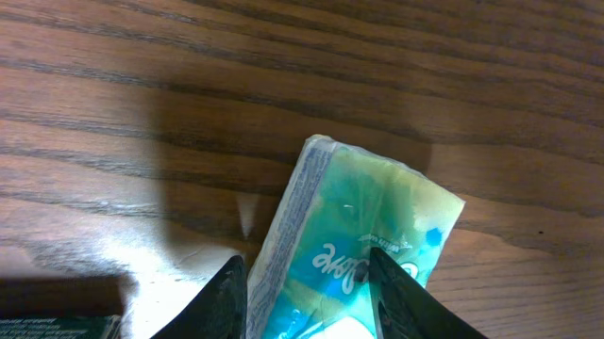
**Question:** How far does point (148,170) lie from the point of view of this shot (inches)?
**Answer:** 4 inches

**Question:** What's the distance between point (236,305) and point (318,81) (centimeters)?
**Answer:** 7 centimeters

